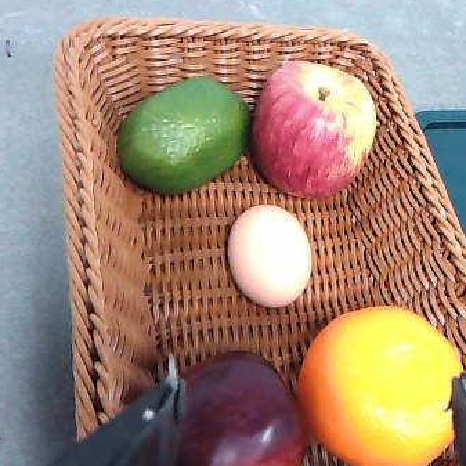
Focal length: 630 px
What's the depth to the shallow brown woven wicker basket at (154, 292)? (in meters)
Around 0.330 m.

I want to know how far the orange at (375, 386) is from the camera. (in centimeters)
The camera is 27.2 cm from the orange at (375, 386).

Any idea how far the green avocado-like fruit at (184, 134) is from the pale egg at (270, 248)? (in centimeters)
I'd say 7.5 cm.

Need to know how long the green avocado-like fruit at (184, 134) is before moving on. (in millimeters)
I'd say 76 mm.

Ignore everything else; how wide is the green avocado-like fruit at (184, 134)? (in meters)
About 0.053 m, judging by the image.

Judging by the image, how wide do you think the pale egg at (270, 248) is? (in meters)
0.043 m wide.

